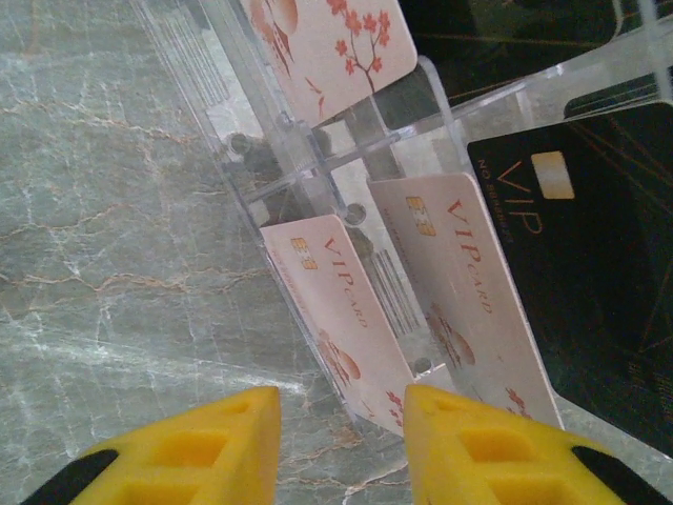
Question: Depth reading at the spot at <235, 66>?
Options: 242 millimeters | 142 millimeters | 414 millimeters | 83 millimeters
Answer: 142 millimeters

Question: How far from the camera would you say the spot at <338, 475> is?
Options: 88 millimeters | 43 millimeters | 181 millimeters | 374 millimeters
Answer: 181 millimeters

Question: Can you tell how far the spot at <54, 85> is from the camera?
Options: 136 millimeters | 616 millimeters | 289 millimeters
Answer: 136 millimeters

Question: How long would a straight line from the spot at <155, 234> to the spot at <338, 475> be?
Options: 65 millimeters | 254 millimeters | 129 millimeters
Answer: 129 millimeters

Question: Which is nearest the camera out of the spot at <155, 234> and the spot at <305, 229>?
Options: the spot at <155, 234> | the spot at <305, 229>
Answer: the spot at <305, 229>

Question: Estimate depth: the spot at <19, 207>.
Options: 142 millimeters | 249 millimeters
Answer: 142 millimeters

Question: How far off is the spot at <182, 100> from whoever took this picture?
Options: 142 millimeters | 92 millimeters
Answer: 142 millimeters

